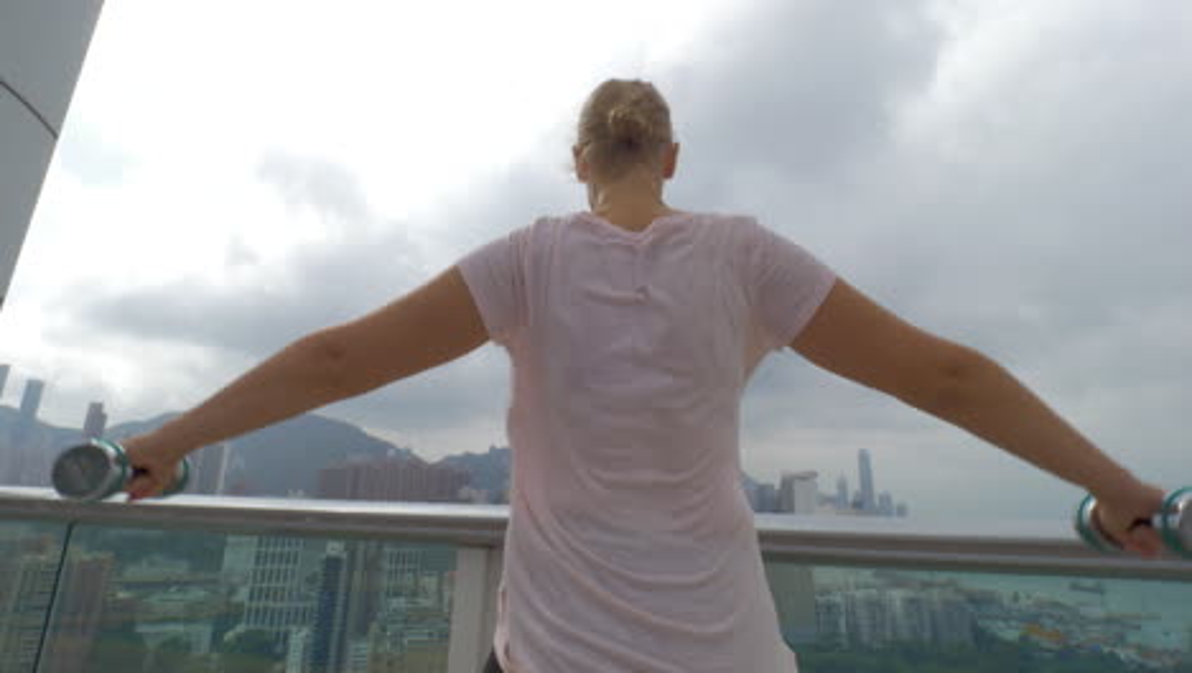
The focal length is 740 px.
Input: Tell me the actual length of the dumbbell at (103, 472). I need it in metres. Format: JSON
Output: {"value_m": 0.210}
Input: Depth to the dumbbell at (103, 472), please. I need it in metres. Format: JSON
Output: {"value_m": 1.135}
